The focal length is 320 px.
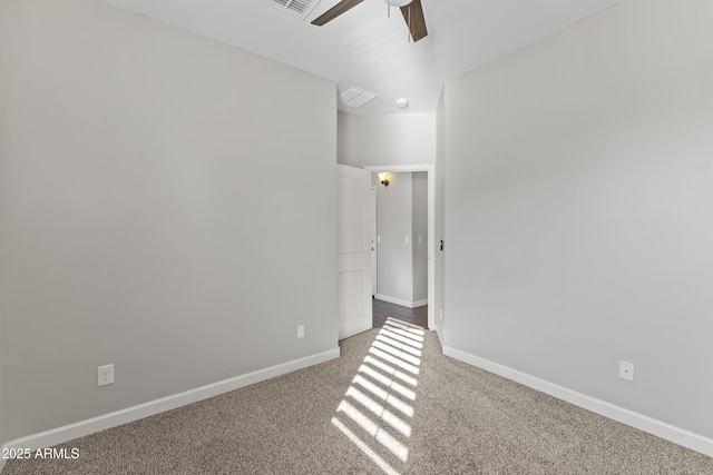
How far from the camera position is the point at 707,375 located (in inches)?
69.7

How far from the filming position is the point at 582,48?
2.21 meters

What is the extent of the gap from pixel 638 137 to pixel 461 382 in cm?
213

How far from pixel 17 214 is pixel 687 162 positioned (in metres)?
3.77

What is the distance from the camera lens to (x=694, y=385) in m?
1.81

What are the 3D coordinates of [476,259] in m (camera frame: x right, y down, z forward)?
(1.11, 0.21, 2.96)

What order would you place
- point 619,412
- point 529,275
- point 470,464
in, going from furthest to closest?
1. point 529,275
2. point 619,412
3. point 470,464

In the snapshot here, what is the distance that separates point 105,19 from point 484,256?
3.26 meters

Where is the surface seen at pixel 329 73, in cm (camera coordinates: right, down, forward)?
(-25, -152, 296)

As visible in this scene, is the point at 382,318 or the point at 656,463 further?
the point at 382,318

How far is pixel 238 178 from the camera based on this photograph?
8.34 ft

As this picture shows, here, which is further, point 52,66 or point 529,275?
point 529,275

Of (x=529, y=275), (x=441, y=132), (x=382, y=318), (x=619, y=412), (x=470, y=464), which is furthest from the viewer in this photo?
(x=382, y=318)

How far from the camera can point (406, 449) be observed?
181cm

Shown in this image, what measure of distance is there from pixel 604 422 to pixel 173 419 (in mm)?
2826

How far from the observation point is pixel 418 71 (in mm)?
2910

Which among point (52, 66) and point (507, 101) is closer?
point (52, 66)

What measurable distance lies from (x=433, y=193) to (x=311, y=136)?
5.43 feet

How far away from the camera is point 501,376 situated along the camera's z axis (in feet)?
8.94

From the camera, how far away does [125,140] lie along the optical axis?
2059 millimetres

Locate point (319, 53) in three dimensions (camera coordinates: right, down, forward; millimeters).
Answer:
(-306, -1509, 2611)

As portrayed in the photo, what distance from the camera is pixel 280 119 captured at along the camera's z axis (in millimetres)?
2768

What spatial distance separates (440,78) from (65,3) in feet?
9.16
